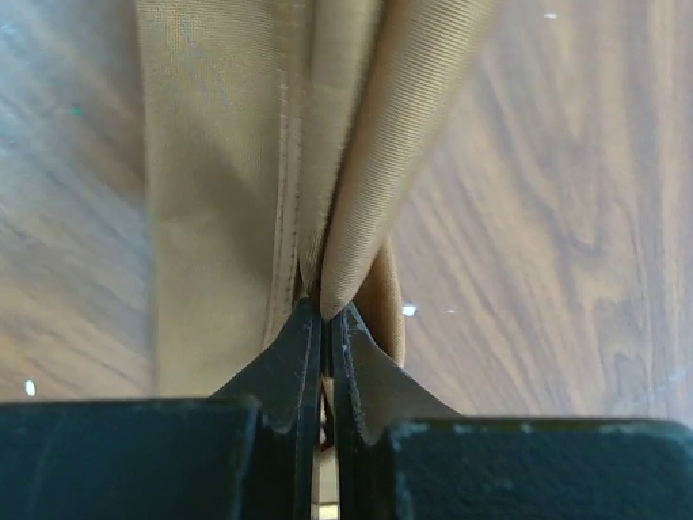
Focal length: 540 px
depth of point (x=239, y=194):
0.148 meters.
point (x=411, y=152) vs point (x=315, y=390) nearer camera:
Point (x=315, y=390).
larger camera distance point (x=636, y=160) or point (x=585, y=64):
Point (x=636, y=160).
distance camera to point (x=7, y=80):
0.125 meters.
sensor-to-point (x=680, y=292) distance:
0.288 meters.
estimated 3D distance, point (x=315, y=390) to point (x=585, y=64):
0.159 meters.
